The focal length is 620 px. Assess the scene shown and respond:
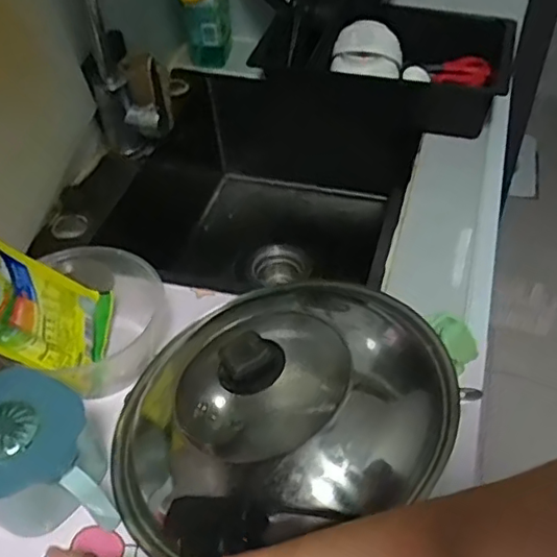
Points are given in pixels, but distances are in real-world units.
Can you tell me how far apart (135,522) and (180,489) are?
0.153ft

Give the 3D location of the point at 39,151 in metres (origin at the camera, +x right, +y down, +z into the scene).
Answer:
(-0.293, -0.151, 0.843)

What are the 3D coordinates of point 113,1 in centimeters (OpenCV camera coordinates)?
(-28.9, -48.7, 124.4)

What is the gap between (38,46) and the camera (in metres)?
0.79

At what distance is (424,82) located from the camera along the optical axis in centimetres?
90.8

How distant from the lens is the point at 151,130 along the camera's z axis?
888 mm

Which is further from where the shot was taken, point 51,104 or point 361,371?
point 51,104

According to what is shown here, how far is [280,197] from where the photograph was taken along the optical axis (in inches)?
44.61

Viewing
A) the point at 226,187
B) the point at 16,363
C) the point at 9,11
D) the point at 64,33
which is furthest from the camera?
the point at 226,187

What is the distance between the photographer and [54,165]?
87.6 cm

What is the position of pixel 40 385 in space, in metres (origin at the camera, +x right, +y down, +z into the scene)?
(-0.202, 0.094, 0.548)

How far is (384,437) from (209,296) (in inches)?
11.08

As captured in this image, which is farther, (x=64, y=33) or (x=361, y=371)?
(x=64, y=33)

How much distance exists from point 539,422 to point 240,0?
84.7cm

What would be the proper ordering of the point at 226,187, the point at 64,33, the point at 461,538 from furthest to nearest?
the point at 226,187 → the point at 64,33 → the point at 461,538

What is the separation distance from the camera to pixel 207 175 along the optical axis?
46.13 inches

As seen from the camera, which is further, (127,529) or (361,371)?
(361,371)

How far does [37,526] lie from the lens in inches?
20.79

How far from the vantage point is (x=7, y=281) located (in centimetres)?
61.8

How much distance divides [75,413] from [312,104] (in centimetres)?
65.9

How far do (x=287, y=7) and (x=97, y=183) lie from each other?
1.349ft

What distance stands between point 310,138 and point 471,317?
0.46 metres

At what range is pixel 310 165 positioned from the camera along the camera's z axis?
43.41 inches
